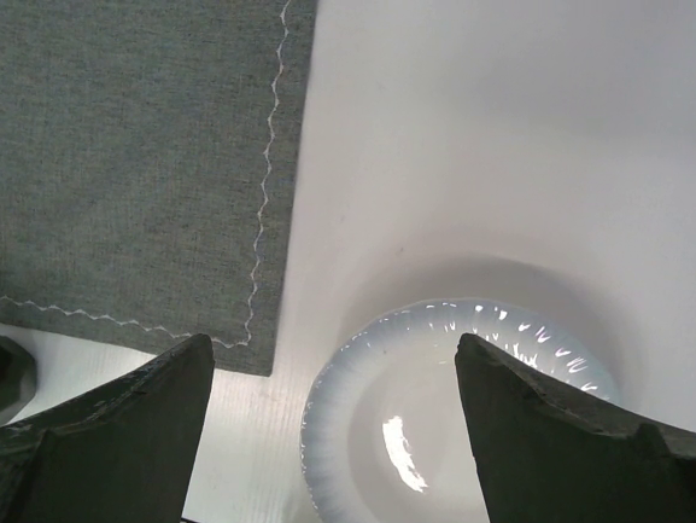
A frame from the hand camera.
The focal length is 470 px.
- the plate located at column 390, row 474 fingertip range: 23.1 cm
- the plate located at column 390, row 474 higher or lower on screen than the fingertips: lower
